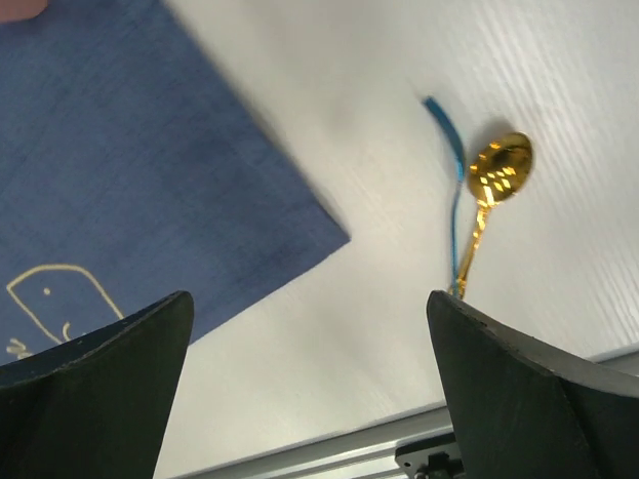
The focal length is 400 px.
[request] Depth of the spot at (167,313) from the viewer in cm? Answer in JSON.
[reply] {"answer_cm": 12.2}
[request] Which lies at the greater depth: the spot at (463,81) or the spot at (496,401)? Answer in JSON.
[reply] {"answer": "spot at (463,81)"}
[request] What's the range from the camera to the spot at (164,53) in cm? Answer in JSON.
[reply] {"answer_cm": 25.5}
